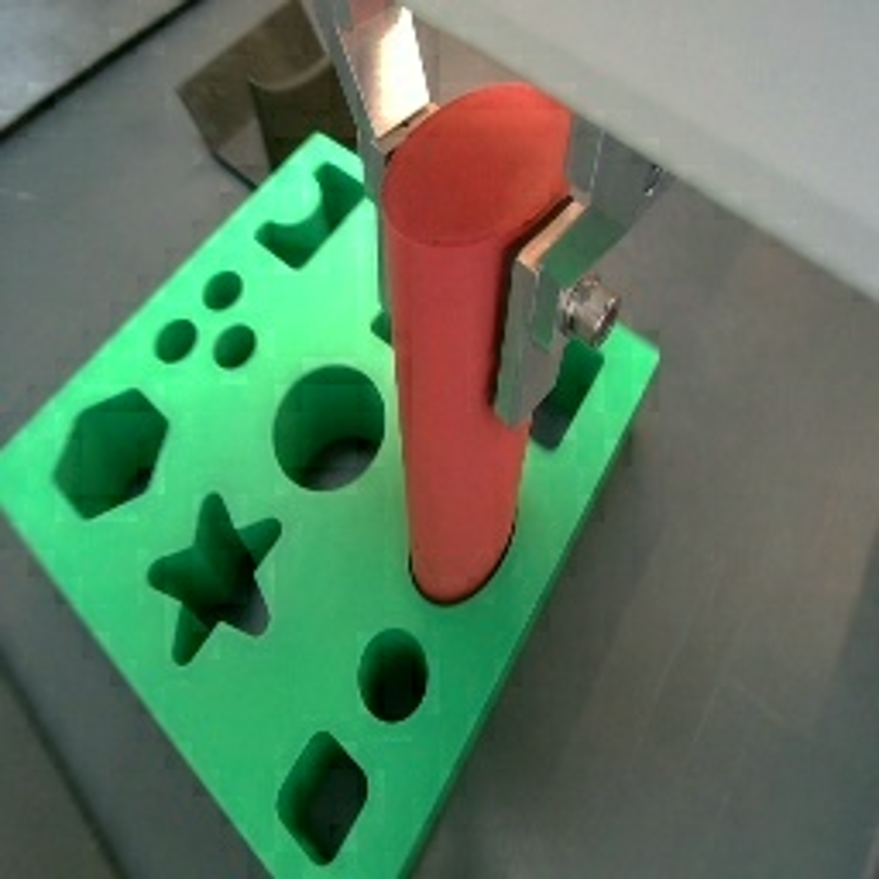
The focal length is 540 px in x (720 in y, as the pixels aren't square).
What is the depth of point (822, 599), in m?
0.261
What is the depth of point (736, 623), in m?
0.258
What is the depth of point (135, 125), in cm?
42.7
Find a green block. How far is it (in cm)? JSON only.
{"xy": [272, 619], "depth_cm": 21.4}
